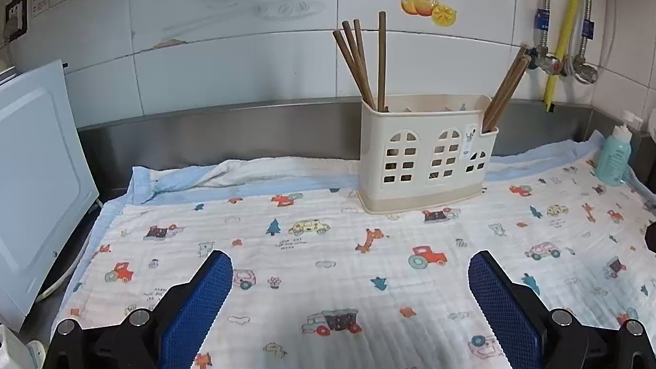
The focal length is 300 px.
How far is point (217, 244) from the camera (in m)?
0.331
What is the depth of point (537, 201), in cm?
41.7
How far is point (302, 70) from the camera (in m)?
0.440
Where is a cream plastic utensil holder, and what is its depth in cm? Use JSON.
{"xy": [427, 154], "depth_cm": 36.4}
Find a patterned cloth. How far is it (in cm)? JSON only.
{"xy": [347, 293], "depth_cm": 28.2}
